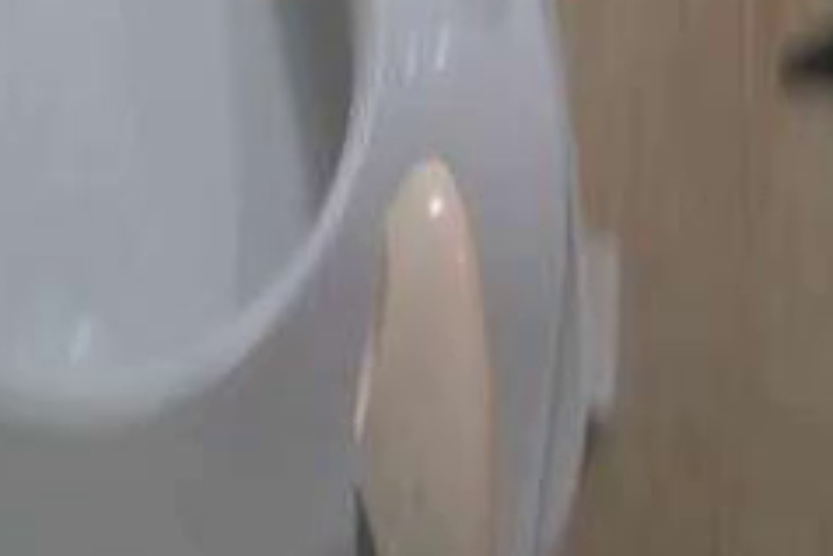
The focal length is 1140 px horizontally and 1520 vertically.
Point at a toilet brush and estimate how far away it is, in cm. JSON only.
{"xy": [421, 470], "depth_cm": 18.9}
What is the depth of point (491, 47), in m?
0.411
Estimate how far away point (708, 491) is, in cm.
72.1
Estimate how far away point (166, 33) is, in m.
0.424
